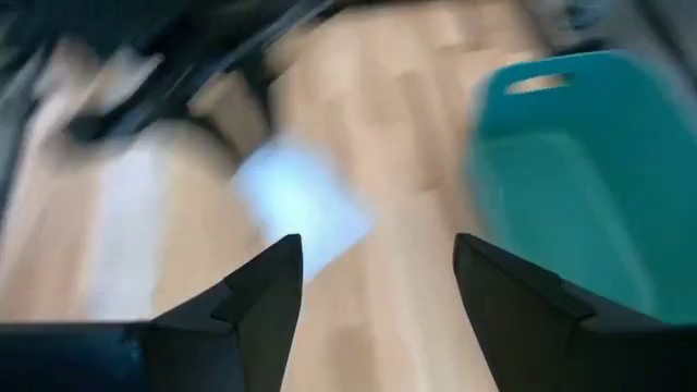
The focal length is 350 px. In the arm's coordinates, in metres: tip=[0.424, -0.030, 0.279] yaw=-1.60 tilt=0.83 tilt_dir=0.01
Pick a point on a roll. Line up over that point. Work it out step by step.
Roll: at (300, 207)
Going straight down, the gripper lands at: (370, 336)
Error right in the picture ≈ -0.079 m
Error up in the picture ≈ 0.142 m
Picture right, in the arm's axes = (cos(yaw), sin(yaw)) = (cos(-1.60), sin(-1.60)) = (-0.029, -1.000)
Picture up, in the arm's axes = (-sin(yaw), cos(yaw)) = (1.000, -0.029)
Move = error right × picture right + error up × picture up = -0.079 × (-0.029, -1.000) + 0.142 × (1.000, -0.029) = (0.144, 0.075) m
Target = tip + move = (0.424, -0.030) + (0.144, 0.075) = (0.568, 0.045) m
Distance to move = √(0.144² + 0.075²) = 0.162 m
Lined up before the move (within 0.02 m)? 0.162 ≥ 0.02, so no
